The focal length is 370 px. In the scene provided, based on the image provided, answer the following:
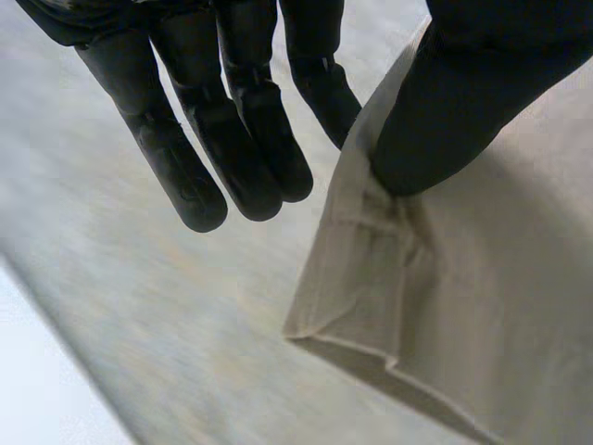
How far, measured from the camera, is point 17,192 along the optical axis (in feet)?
2.043

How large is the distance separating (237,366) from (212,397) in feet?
0.194

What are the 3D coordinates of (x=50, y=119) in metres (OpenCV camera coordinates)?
(-0.432, -0.186, 0.630)

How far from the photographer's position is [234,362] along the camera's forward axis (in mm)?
548

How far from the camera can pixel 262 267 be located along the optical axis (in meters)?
0.560

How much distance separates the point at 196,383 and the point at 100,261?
0.250m

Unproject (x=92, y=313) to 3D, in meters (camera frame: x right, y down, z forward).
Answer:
(-0.329, 0.142, 0.580)

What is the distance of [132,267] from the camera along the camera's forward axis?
0.582 meters

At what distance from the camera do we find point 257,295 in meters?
0.556

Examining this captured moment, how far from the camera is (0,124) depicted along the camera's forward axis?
2.104 ft

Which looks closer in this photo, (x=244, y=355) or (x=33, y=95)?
(x=244, y=355)

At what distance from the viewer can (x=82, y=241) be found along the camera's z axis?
0.597m

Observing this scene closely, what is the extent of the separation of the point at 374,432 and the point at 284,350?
0.562ft

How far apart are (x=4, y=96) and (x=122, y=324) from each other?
1.528ft

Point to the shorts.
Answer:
(483, 305)

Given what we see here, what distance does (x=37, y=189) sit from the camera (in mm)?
619
